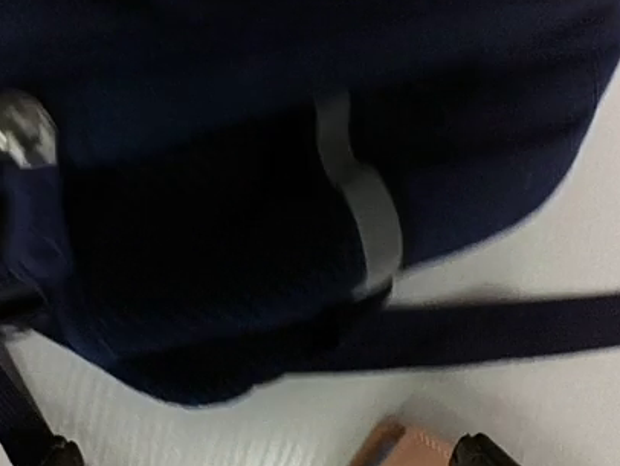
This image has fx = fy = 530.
### If the loose strap at x=516, y=320 were knocked straight sideways toward the farther of the photo's left and right edges, which edge would it head for, left or right?
[A] right
[B] left
B

### Would shoving the loose strap at x=516, y=320 leftward bring it closer to the middle of the picture?
[A] no
[B] yes
B

